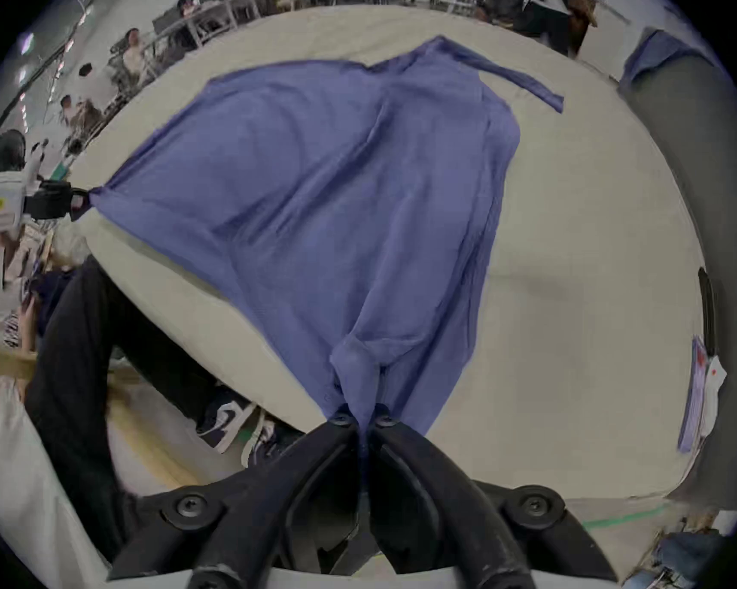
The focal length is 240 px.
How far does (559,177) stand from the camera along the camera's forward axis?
7.87 inches

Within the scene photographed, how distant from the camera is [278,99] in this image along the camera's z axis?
0.237m

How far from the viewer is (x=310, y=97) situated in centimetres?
23.4

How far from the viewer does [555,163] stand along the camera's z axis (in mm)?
203
